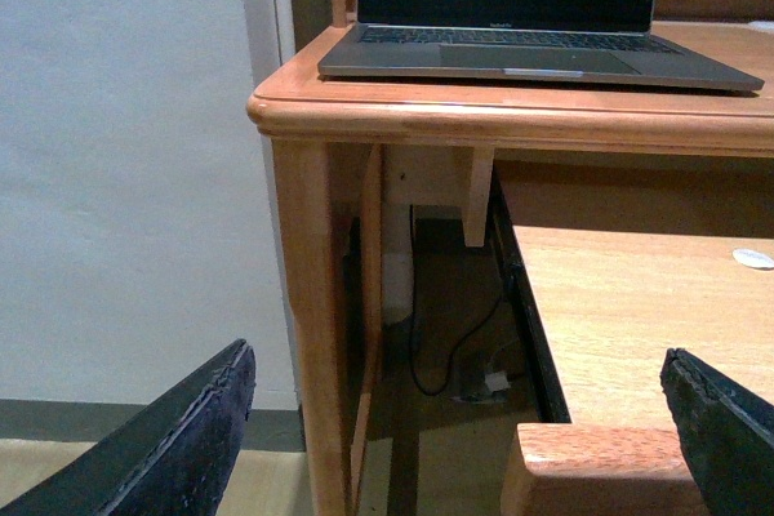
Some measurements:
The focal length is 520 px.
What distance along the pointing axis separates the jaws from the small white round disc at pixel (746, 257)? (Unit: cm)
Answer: 20.9
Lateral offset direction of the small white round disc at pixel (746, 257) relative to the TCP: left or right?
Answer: right
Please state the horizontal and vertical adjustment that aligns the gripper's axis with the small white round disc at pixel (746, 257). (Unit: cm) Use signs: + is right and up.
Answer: 20.8, -9.8
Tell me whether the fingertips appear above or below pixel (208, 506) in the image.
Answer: above
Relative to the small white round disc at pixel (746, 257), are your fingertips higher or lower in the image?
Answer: lower
